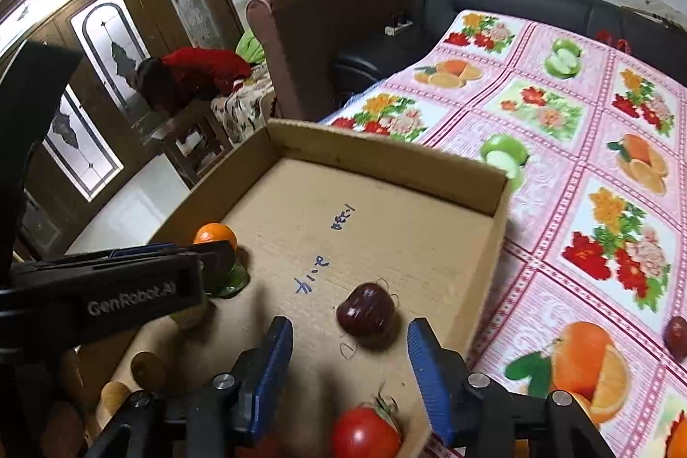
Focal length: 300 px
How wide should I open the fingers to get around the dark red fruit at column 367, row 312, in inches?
Around 1.1 inches

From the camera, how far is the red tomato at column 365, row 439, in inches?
Around 4.0 inches

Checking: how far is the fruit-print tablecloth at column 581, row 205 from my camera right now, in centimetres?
Around 17.2 centimetres

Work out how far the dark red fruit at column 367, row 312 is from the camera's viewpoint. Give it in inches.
Around 5.5 inches

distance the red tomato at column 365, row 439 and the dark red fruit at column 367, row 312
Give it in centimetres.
Around 6.0 centimetres

